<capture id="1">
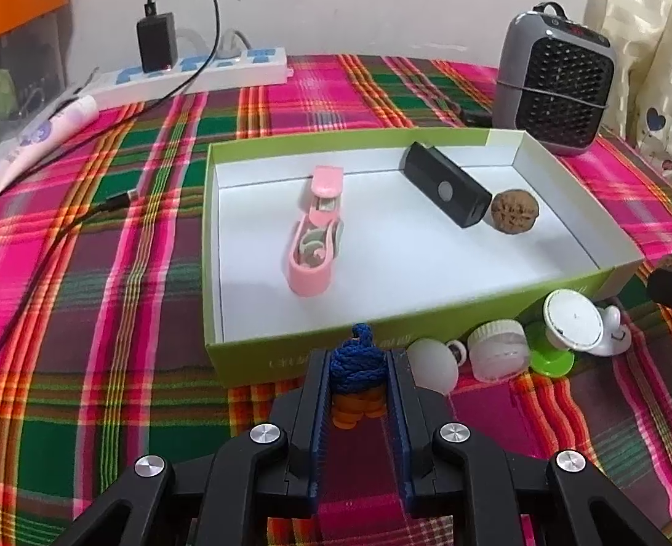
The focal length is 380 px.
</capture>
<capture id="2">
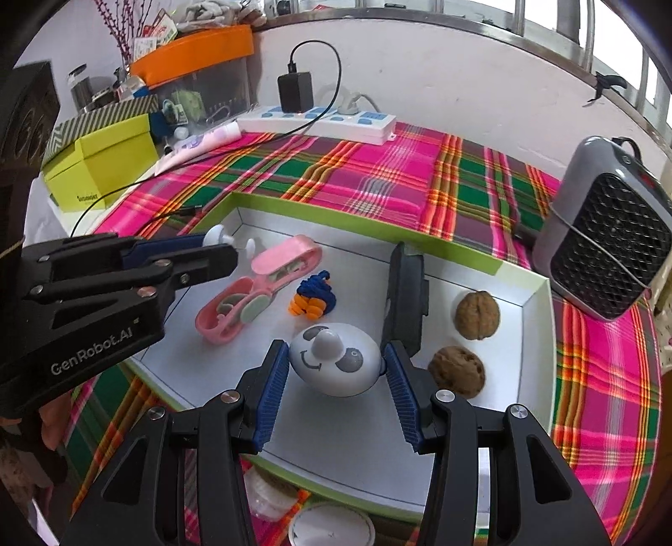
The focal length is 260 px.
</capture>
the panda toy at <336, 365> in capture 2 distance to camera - 104 millimetres
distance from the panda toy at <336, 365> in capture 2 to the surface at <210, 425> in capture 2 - 57 millimetres
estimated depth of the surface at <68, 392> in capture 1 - 144 millimetres
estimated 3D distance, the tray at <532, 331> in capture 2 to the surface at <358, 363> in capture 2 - 119 millimetres
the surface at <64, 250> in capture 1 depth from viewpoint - 202 millimetres
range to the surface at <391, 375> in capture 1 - 103 millimetres
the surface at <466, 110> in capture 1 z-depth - 369 millimetres
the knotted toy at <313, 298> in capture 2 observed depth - 149 millimetres
